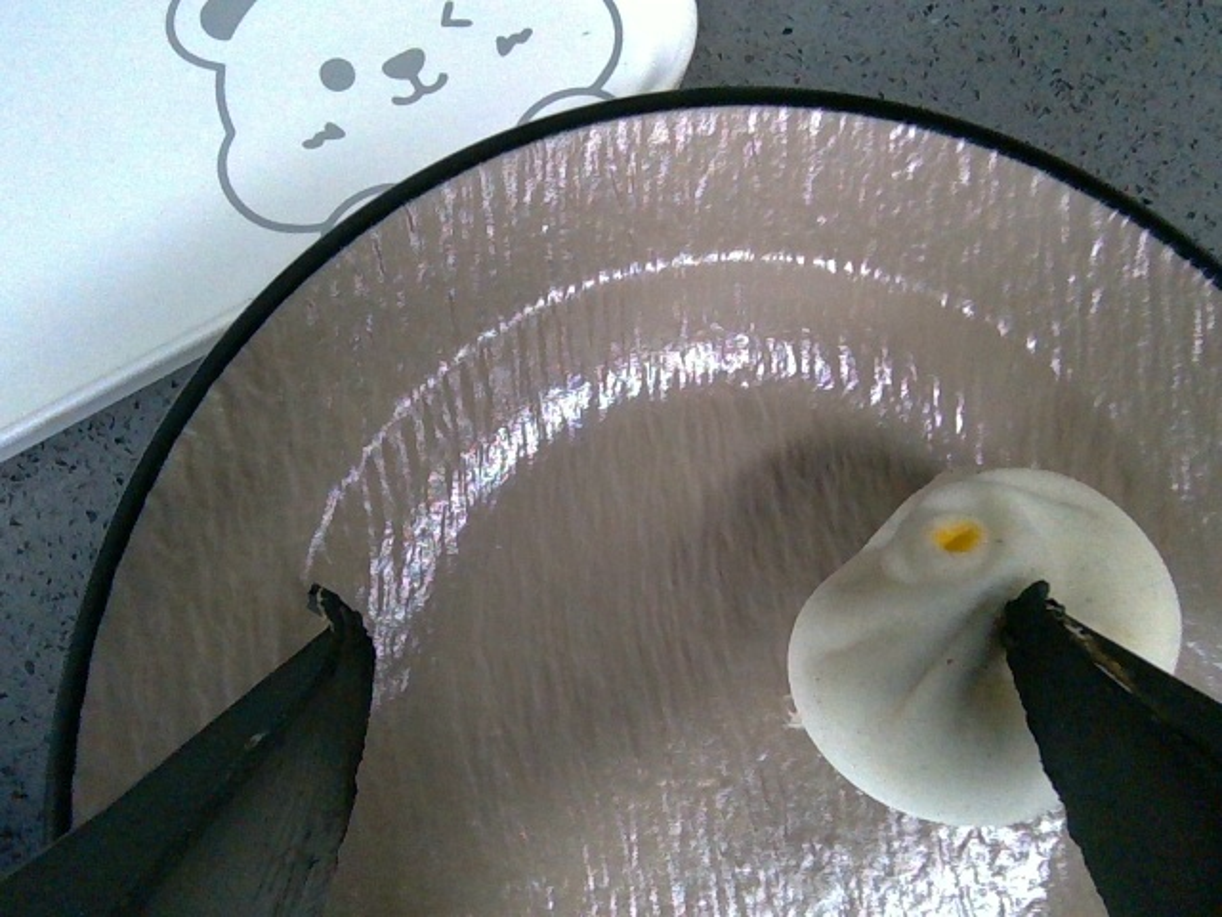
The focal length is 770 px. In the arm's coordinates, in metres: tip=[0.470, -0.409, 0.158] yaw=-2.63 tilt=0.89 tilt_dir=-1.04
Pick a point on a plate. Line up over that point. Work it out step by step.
Plate: at (575, 409)
Where the gripper would land: (661, 666)
Gap right in the image: about -0.016 m
Gap up in the image: about 0.047 m
Image right, in the arm's axes = (cos(yaw), sin(yaw)) = (cos(-2.63), sin(-2.63)) = (-0.872, -0.490)
Image up, in the arm's axes = (-sin(yaw), cos(yaw)) = (0.490, -0.872)
Move = gap right * image right + gap up * image up = -0.016 * (-0.872, -0.490) + 0.047 * (0.490, -0.872) = (0.037, -0.033) m
Target = tip + move = (0.470, -0.409) + (0.037, -0.033) = (0.507, -0.442) m
Distance to move = sqrt(0.037^2 + (-0.033)^2) = 0.050 m
Already lined up (within 0.02 m)? 0.050 >= 0.02, so no
